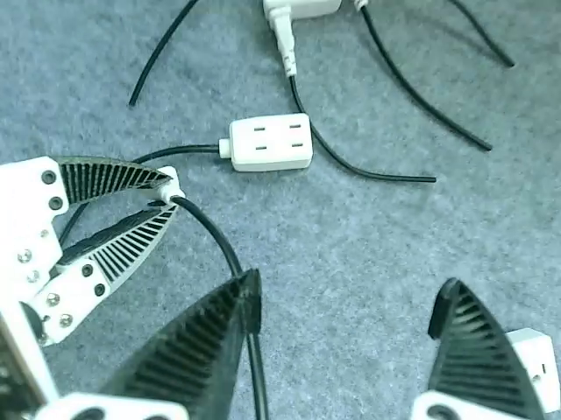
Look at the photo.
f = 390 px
1. In the camera's image, would moving the boxy white socket block @ <532, 346> straight to the right head it toward the plug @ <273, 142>? Answer in JSON.
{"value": "no"}
2. Suppose the boxy white socket block @ <532, 346> moved straight down the image without any sideways drift. Would it end up in the right half of the frame? Answer in JSON.
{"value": "yes"}
